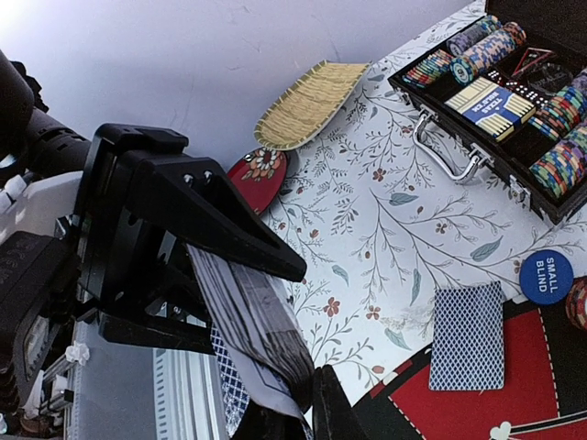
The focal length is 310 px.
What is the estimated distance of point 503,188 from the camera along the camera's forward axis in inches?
10.12

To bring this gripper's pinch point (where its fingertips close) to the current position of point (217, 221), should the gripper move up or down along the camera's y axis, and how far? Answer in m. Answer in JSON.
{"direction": "up", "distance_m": 0.051}

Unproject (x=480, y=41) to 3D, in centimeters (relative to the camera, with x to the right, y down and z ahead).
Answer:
(25.2, -24.1, 32.8)

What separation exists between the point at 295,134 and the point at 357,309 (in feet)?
0.97

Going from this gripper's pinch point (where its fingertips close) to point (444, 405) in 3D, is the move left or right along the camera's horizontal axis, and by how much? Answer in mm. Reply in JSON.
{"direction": "right", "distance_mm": 114}

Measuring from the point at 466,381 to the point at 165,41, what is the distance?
61.1cm

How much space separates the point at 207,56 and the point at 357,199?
0.37 meters

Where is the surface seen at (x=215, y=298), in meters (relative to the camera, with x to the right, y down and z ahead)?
(-0.026, 0.026, 0.099)

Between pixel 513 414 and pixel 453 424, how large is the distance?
47mm

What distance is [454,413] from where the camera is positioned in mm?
185

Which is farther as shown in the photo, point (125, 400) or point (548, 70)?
point (125, 400)

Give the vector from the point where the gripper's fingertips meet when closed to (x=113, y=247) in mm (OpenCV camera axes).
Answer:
(-77, -40, 21)

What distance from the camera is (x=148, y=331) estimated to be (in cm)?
12.6

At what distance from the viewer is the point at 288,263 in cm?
13.0

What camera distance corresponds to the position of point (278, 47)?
507mm

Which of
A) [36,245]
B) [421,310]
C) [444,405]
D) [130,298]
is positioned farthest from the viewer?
[421,310]

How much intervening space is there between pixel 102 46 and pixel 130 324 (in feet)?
1.71

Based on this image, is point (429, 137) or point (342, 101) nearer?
point (429, 137)

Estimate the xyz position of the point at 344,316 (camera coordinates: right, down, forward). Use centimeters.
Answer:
(4.8, 9.6, 29.2)

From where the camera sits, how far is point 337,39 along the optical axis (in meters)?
0.52

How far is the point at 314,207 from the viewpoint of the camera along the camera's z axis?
39.6 cm

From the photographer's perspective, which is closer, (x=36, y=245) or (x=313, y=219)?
(x=36, y=245)

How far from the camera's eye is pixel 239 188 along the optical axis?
0.50m

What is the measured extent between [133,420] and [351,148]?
20.98 inches

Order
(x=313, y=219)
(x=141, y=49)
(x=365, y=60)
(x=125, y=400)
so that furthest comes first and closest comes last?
(x=365, y=60), (x=141, y=49), (x=125, y=400), (x=313, y=219)

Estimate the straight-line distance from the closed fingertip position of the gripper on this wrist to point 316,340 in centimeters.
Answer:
21.5

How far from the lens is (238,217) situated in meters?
0.15
